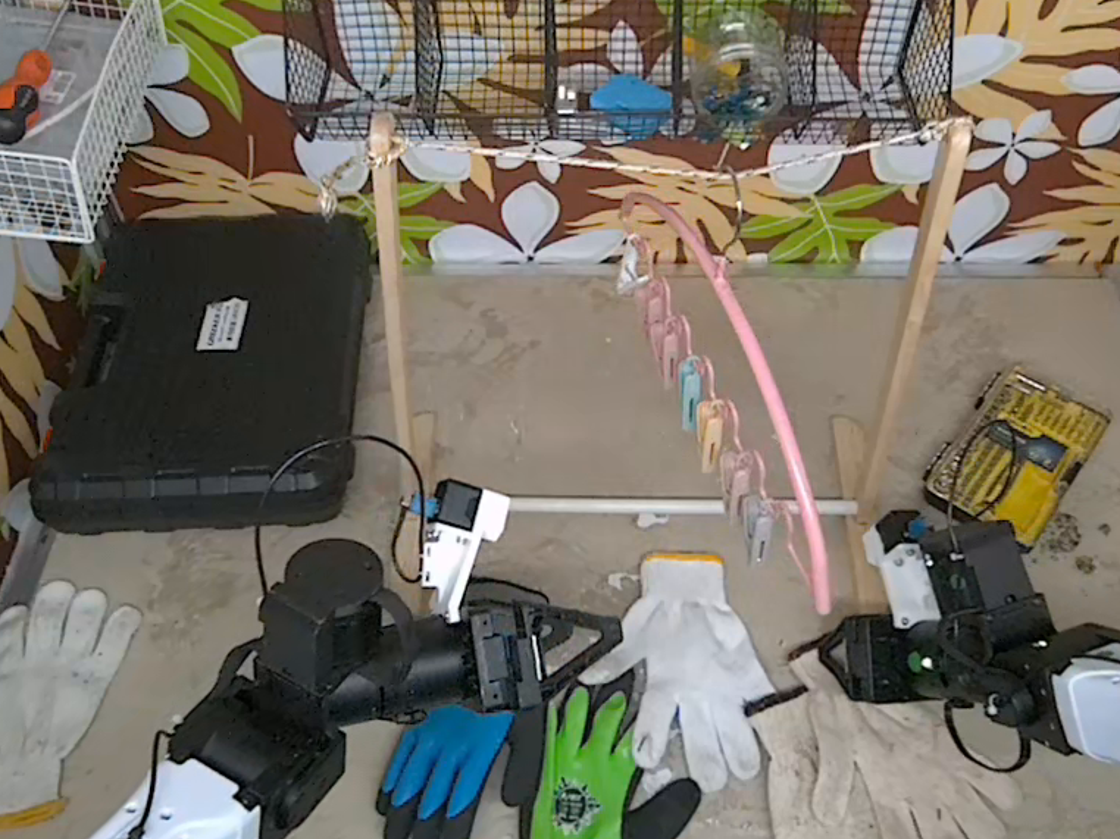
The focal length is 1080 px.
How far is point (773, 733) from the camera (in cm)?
87.5
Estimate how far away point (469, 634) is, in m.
0.665
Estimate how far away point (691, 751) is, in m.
0.880
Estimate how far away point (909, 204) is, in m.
1.203
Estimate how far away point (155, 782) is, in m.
0.564
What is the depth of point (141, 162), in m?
1.154
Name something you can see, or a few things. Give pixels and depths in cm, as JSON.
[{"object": "white cotton glove", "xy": [694, 669], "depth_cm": 92.2}, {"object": "wooden drying rack frame", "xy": [869, 487], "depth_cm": 96.9}, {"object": "clear bottle in basket", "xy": [747, 46], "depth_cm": 93.9}, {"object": "green rubber glove", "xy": [591, 823], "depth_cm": 83.9}, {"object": "yellow drill bit box", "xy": [1006, 463], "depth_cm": 103.6}, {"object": "blue rubber glove", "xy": [428, 794], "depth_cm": 83.2}]
